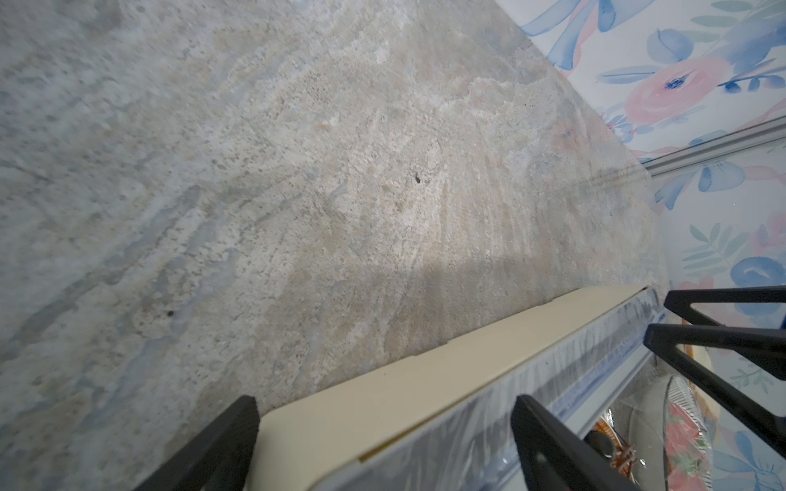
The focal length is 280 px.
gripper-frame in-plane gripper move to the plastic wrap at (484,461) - Right by 1.4 in / down by 0.9 in
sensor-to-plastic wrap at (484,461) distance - 4.0 in
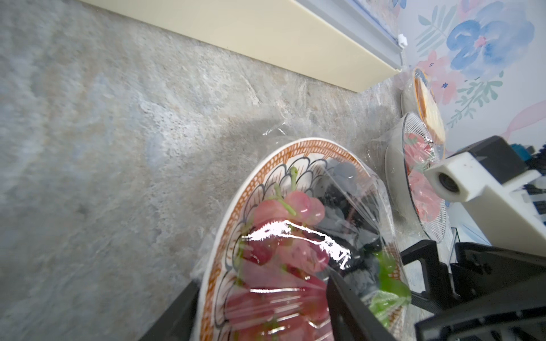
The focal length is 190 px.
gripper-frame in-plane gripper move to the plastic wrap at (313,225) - Right by 1.1 in / up by 0.3 in
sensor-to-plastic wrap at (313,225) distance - 4.6 in
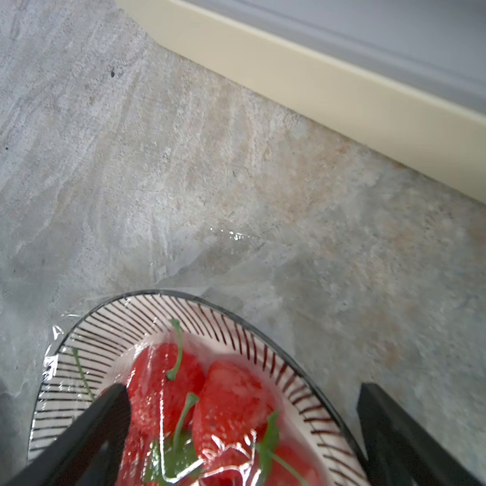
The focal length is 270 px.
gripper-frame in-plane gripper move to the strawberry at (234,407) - Left by 0.3 in / down by 1.0 in
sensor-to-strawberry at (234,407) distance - 4.6 in
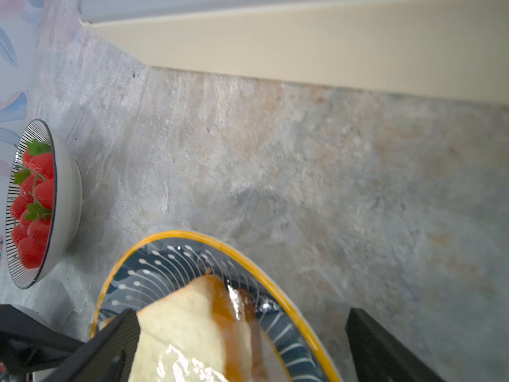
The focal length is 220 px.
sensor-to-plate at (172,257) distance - 5.6 in
